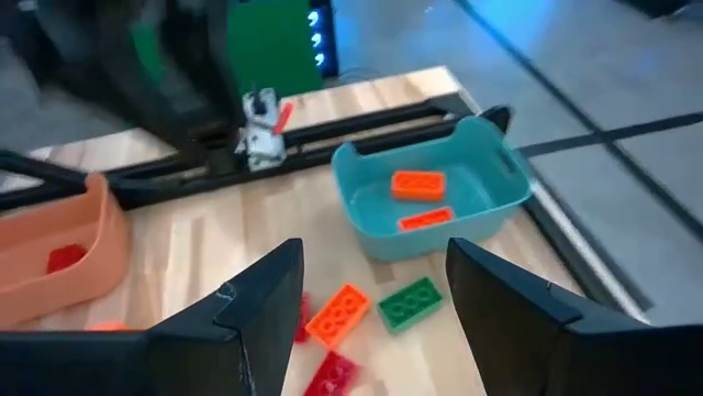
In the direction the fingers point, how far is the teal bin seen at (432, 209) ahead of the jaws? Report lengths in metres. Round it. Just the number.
0.33

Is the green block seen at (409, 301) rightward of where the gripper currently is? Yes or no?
Yes

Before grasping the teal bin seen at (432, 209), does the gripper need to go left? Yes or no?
No

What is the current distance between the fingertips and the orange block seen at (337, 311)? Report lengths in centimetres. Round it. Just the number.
28

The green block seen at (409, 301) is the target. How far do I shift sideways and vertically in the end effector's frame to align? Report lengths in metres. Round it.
right 0.05, down 0.18

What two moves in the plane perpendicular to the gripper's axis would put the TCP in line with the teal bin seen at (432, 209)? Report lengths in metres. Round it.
right 0.09, down 0.12

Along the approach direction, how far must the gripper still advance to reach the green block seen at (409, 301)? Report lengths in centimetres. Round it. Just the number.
21

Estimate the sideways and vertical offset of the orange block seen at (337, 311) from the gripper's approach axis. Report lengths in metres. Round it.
left 0.02, down 0.19

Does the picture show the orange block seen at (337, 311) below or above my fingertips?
Below

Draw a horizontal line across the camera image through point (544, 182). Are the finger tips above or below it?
Below

